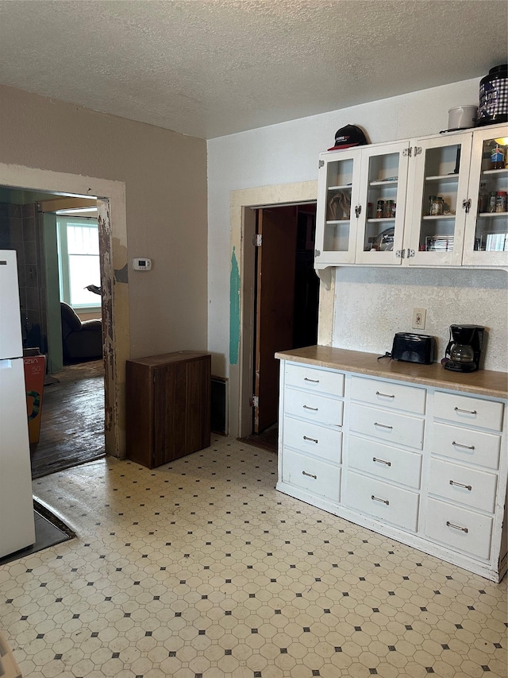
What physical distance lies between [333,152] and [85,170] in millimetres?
1691

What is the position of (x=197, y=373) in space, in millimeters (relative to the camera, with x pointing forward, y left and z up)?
(3758, 449, -277)

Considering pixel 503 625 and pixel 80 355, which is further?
pixel 80 355

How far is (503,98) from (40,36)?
224 centimetres

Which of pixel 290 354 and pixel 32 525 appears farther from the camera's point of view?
pixel 290 354

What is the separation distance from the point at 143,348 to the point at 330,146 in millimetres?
2050

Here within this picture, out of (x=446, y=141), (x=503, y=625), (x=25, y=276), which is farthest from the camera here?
(x=25, y=276)

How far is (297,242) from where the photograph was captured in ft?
14.8

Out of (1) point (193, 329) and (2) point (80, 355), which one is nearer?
(1) point (193, 329)

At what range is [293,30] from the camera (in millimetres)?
2109

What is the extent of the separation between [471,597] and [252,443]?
2.09 meters

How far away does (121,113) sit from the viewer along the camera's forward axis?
3338mm

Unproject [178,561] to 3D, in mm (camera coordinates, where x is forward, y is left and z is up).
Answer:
(2422, 383, -1134)

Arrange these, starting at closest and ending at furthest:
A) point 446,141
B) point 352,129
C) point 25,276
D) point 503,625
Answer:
point 503,625 → point 446,141 → point 352,129 → point 25,276

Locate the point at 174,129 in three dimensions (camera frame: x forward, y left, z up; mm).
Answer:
(3721, 626, 1643)

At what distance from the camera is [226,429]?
13.7 ft

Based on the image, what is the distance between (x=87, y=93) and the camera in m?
2.96

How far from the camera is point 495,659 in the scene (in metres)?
1.86

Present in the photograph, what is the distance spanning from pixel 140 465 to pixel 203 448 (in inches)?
21.5

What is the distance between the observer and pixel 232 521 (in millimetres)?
2811

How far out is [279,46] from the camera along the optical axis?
226 centimetres

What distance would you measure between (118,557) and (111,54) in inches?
101

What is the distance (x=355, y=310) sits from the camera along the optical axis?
323cm
